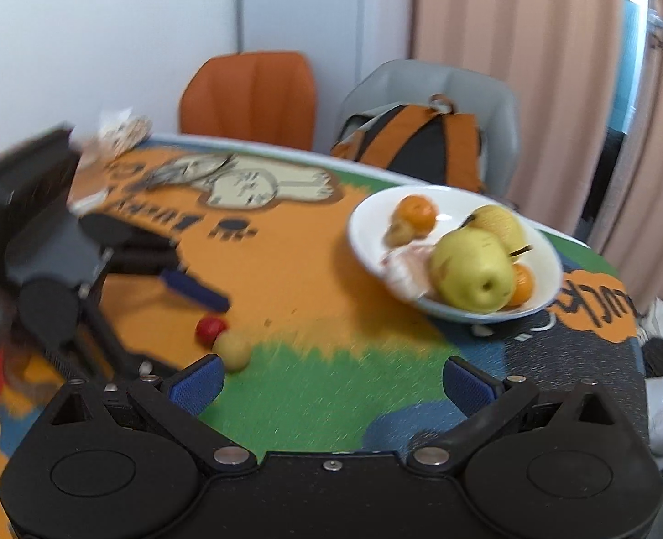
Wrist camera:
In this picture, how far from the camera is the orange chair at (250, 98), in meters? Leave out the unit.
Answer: 1.042
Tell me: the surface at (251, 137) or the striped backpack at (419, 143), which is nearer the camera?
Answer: striped backpack at (419, 143)
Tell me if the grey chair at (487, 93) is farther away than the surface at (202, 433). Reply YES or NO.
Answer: YES
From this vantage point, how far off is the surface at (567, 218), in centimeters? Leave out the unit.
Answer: 126.8
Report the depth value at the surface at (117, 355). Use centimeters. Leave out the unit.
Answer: 15.9
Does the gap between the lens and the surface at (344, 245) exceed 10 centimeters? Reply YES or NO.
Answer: YES
